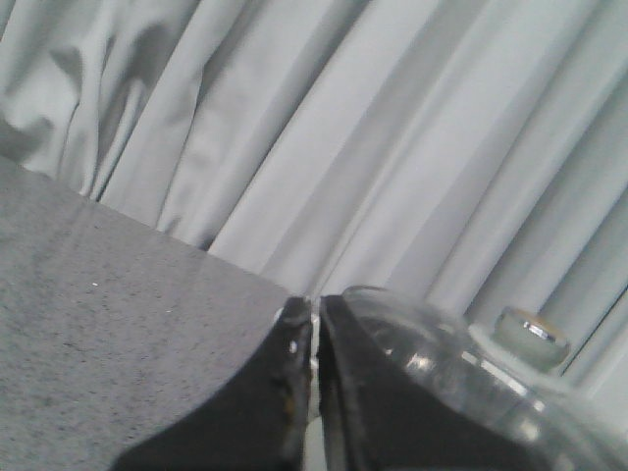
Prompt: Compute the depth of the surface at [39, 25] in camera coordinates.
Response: 23.1 in

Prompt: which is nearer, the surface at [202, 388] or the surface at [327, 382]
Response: the surface at [327, 382]

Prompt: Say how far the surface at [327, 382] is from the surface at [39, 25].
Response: 25.5 in

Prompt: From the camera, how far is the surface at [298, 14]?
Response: 24.3 in

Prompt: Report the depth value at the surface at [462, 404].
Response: 11.6 in

